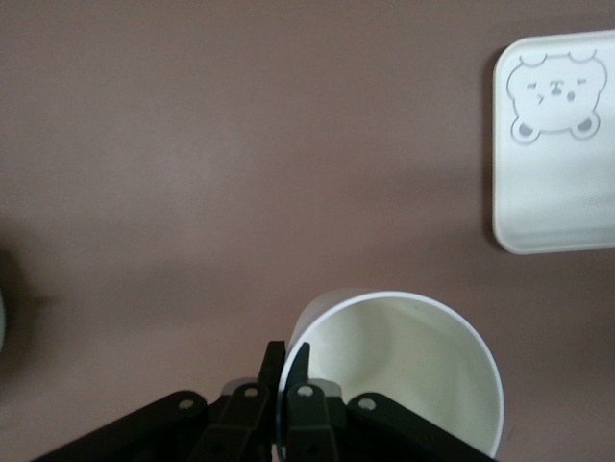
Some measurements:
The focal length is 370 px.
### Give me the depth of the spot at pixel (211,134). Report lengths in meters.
0.403

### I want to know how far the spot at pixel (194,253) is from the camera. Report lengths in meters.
0.426

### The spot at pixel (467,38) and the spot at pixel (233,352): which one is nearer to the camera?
spot at pixel (467,38)

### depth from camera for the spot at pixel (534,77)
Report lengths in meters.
0.385

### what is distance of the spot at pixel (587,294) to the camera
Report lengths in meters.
0.426

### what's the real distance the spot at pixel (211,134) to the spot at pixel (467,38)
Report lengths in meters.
0.286

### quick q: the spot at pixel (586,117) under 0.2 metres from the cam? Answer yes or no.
no

